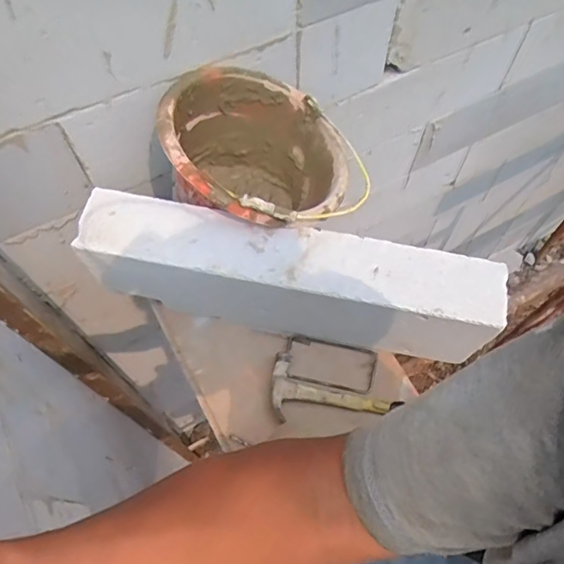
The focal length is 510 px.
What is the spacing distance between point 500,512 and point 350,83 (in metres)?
0.86

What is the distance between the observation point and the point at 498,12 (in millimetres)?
996

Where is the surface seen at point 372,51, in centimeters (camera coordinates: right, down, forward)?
(16.4, -41.5, 92.0)

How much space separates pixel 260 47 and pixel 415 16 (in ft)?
0.96

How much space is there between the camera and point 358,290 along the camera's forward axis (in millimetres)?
679

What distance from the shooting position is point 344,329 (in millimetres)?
792

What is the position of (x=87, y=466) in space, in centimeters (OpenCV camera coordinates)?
(-31.0, 29.4, 83.0)

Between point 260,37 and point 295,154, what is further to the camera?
point 295,154

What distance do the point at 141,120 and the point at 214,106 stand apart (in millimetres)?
122

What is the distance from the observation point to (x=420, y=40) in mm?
938

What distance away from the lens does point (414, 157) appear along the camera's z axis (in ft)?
4.41

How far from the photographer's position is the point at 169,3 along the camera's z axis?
66.2 centimetres

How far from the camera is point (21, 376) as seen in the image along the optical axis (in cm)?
72.8

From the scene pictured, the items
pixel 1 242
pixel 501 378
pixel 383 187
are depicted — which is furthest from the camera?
pixel 383 187

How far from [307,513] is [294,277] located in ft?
1.39

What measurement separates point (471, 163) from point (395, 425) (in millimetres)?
1408

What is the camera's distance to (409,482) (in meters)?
0.26

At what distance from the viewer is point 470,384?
0.884 feet

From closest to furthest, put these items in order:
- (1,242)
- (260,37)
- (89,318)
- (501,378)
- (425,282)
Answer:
(501,378)
(425,282)
(260,37)
(1,242)
(89,318)

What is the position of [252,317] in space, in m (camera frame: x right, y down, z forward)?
(-0.046, 0.056, 0.819)

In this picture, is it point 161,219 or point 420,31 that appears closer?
point 161,219

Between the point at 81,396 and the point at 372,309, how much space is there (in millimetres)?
603
